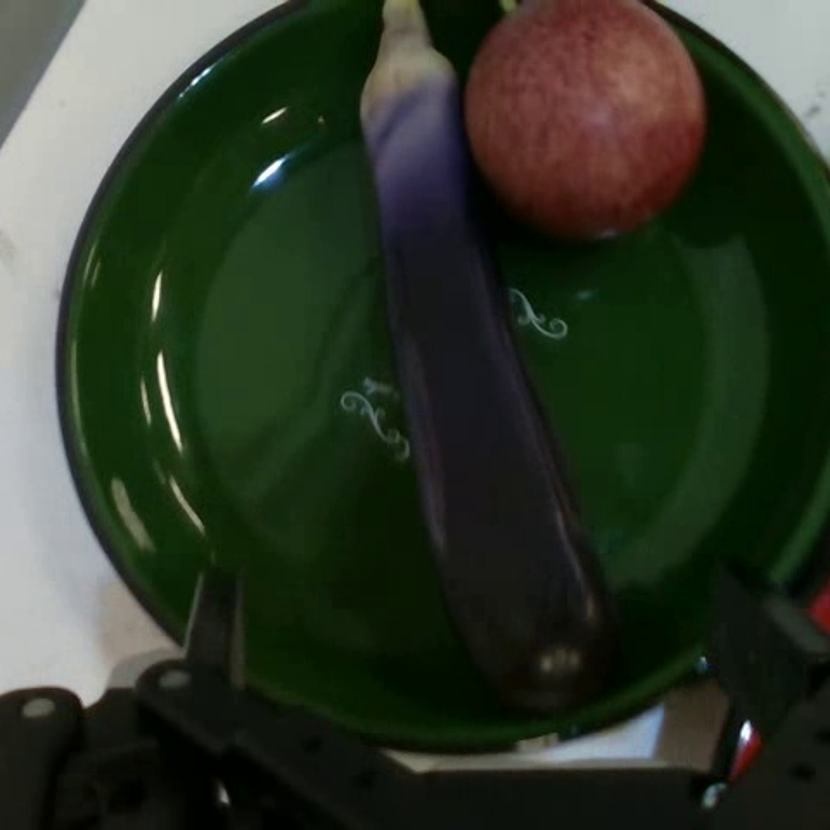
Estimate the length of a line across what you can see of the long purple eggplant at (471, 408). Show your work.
Actual span ≈ 19.1 cm
Opposite edges: (372, 73), (561, 710)
Apparent span = √((561 − 372)² + (710 − 73)²) = 664 px
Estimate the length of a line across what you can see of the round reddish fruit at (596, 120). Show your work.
Actual span ≈ 6.3 cm
Opposite edges: (466, 120), (706, 120)
Apparent span = 706 − 466 = 240 px
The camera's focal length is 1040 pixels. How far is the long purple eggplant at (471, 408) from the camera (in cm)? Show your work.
Depth = focal length × actual span / apparent span = 1040 × 19.1 / 664 = 29.9 cm
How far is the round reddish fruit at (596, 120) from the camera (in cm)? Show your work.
Depth = focal length × actual span / apparent span = 1040 × 6.3 / 240 = 27.3 cm
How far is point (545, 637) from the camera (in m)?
0.261
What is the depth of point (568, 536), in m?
0.265
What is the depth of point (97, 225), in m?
0.319
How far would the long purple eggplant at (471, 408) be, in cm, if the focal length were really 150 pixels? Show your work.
Depth = focal length × actual span / apparent span = 150 × 19.1 / 664 = 4.3 cm
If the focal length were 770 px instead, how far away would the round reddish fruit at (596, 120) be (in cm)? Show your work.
Depth = focal length × actual span / apparent span = 770 × 6.3 / 240 = 20.2 cm
